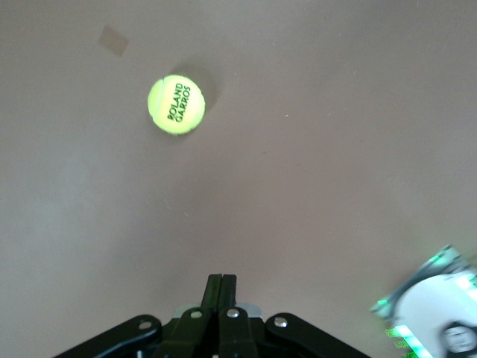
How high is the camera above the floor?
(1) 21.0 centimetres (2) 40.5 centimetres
(2) 40.5 centimetres
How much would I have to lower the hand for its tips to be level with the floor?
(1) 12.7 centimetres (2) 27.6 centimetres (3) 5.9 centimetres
(2) 27.6 centimetres
